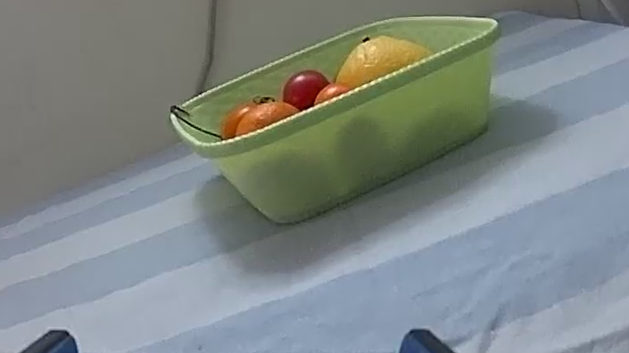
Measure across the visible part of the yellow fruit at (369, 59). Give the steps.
True span: about 4.1 cm
Edges: (338, 72), (411, 42)
Apparent span = sqrt((411 - 338)^2 + (72 - 42)^2) = 79 px
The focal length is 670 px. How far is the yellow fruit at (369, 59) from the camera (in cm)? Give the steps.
Depth = focal length * true span / apparent span = 670 * 4.1 / 79 = 34.8 cm
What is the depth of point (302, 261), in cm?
28.8
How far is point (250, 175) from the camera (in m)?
0.310
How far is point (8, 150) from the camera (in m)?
0.629
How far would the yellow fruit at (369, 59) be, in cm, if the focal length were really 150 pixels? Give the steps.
Depth = focal length * true span / apparent span = 150 * 4.1 / 79 = 7.8 cm
